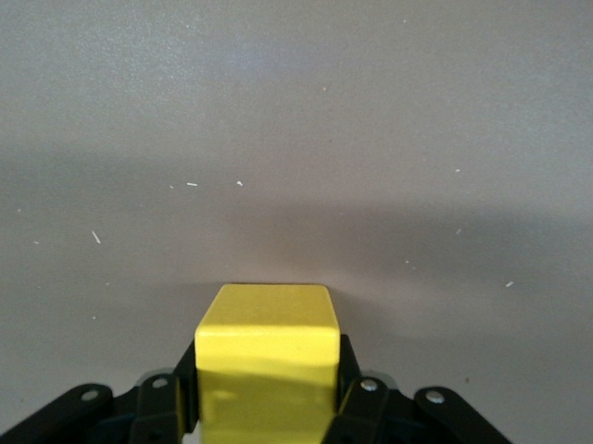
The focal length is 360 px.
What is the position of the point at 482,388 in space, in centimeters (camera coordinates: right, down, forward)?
(9.1, 8.2, 17.6)

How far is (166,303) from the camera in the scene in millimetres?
175

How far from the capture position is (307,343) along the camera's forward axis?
12.4 centimetres

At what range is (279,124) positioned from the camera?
0.506ft

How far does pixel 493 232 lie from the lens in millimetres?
159

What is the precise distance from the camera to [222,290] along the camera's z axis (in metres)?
0.161

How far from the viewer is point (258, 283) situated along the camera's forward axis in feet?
0.558

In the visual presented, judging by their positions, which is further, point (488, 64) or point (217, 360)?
point (488, 64)

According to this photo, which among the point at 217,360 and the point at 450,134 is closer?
the point at 217,360

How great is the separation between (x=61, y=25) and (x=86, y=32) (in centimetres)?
1.1

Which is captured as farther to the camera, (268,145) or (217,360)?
(268,145)

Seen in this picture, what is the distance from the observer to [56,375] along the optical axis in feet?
0.613

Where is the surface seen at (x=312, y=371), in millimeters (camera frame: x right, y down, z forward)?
(5, 52, 125)

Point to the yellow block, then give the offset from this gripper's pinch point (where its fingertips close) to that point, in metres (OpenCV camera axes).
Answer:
(267, 347), offset (0.000, -0.017, -0.040)

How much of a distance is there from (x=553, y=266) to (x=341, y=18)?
5.65 inches

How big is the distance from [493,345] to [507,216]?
0.207ft

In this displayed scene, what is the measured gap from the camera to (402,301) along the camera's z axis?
16.8cm

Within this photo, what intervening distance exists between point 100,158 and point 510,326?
8.10 inches
